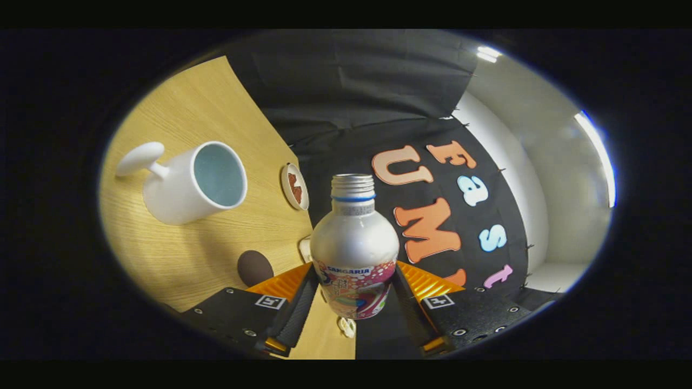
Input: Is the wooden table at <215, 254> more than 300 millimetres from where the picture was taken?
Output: no
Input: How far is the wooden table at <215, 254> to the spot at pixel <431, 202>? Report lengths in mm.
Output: roughly 938 millimetres
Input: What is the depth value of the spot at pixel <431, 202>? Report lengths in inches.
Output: roughly 34.8 inches
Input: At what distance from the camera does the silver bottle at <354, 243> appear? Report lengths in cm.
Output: roughly 10.3 centimetres
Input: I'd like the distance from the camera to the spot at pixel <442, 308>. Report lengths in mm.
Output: roughly 65 millimetres
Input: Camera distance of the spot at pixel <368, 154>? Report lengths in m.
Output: roughly 0.993 metres
